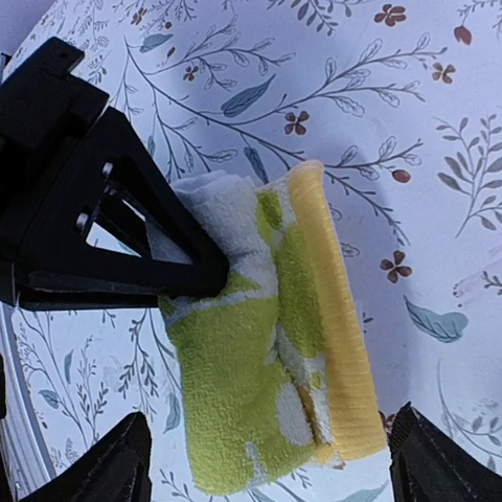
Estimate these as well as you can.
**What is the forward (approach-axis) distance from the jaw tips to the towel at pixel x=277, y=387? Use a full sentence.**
Only counting the approach direction, the towel at pixel x=277, y=387 is forward of the fingertip plane by 2.9 centimeters.

